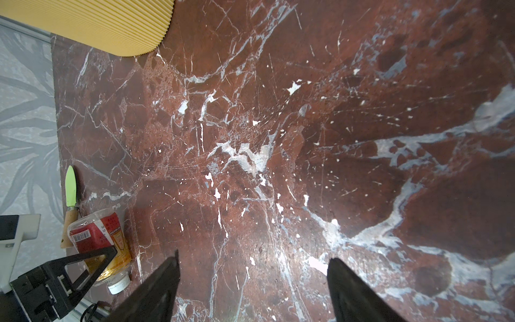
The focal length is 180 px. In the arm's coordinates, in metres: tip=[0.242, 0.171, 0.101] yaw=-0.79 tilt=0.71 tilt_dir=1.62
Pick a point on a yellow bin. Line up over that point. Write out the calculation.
Yellow bin: at (122, 27)
Going straight down, the gripper lands at: (301, 218)
Gap right in the image ≈ -0.215 m
Gap up in the image ≈ 0.211 m
Image right, in the arm's axes = (cos(yaw), sin(yaw)) = (cos(-0.79), sin(-0.79)) = (0.704, -0.710)
Image up, in the arm's axes = (-sin(yaw), cos(yaw)) = (0.710, 0.704)
Move = gap right * image right + gap up * image up = -0.215 * (0.704, -0.710) + 0.211 * (0.710, 0.704) = (-0.002, 0.301) m
Goal = tip + move = (0.242, 0.171) + (-0.002, 0.301) = (0.240, 0.472) m
Distance to move = sqrt((-0.002)^2 + 0.301^2) = 0.301 m
Lined up before the move (within 0.02 m)? 0.301 >= 0.02, so no
